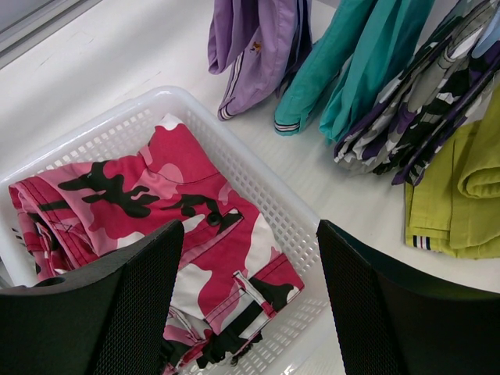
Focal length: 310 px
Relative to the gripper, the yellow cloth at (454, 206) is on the right.
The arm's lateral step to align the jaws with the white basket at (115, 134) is 0.174 meters left.
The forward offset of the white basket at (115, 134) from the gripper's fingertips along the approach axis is 0.215 meters.
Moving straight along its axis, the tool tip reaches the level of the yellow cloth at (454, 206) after 0.151 meters.
